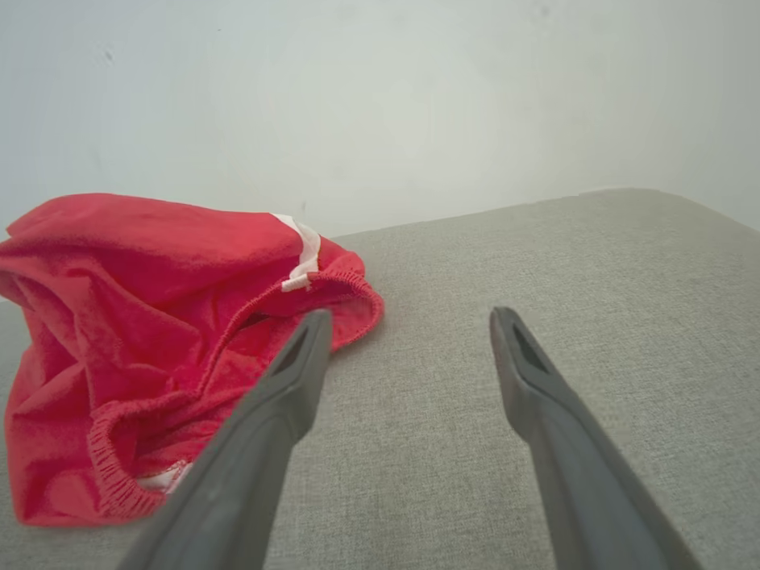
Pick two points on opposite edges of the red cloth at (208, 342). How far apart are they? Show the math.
Real size ≈ 23.7 cm
Endpoints: (19, 370), (379, 317)
Size in pixels = √((379 - 19)² + (370 - 317)²) = 364 px
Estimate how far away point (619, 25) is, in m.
0.53
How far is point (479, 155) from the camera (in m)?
0.61
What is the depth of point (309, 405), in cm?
8.9
